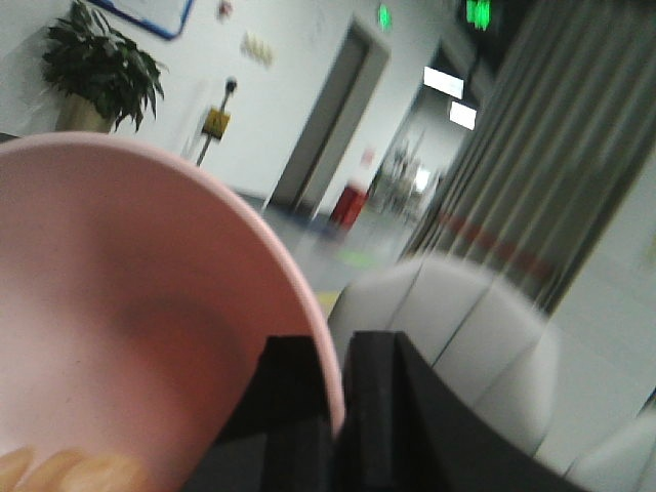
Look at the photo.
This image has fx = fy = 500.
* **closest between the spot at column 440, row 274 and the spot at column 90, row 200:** The spot at column 90, row 200.
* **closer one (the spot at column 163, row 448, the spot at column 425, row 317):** The spot at column 163, row 448.
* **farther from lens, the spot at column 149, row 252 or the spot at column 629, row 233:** The spot at column 629, row 233.
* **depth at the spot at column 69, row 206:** 0.133 metres.
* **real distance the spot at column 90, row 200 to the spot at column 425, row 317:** 0.992 metres.
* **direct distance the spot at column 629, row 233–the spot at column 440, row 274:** 1.648 metres.
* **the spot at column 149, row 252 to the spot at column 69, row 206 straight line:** 0.025 metres.
